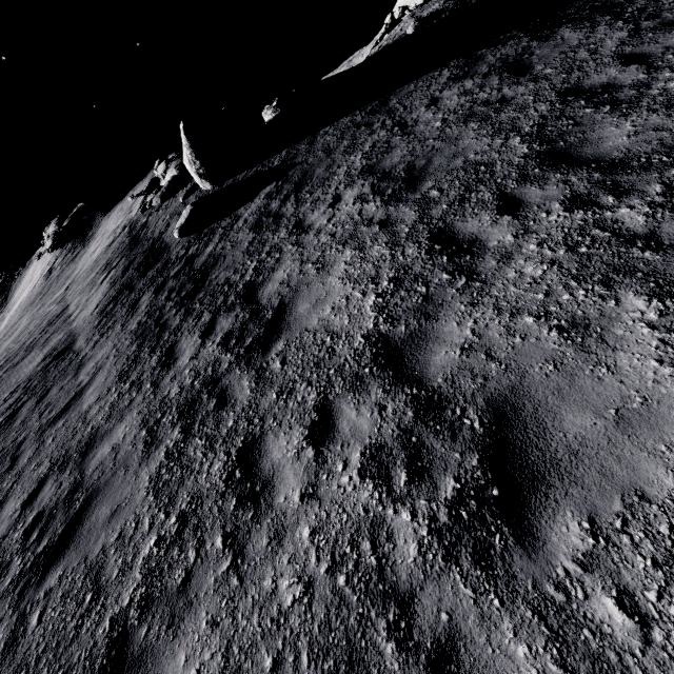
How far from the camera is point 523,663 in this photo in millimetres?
1948

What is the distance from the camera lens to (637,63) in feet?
18.9

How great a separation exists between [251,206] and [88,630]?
9.88 meters

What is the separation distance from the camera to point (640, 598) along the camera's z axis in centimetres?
190

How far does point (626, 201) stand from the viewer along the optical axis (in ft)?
12.8

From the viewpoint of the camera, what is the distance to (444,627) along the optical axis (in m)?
2.22

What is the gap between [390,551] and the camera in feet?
8.79

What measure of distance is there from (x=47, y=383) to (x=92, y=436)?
481 cm

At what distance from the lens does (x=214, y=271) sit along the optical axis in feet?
29.4

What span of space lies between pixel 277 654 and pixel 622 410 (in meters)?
3.23

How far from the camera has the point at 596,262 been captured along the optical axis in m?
3.55

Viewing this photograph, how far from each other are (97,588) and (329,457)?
10.3 ft

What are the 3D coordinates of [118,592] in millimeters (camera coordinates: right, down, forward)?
(-2394, 2797, 3691)

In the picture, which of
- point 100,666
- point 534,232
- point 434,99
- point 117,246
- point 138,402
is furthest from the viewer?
point 117,246

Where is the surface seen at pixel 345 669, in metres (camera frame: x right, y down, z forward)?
(0.06, 2.29, 2.32)

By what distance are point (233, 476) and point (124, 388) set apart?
4.50 meters

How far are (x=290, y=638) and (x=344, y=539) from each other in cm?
79

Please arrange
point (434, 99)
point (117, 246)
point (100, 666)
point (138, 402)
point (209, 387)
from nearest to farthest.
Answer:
point (100, 666)
point (209, 387)
point (138, 402)
point (434, 99)
point (117, 246)

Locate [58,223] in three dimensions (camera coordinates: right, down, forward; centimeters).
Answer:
(-2083, -847, 2520)

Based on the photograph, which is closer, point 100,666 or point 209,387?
point 100,666

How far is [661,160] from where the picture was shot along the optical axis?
407 centimetres

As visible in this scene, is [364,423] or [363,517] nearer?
[363,517]

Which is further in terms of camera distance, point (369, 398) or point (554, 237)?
point (554, 237)
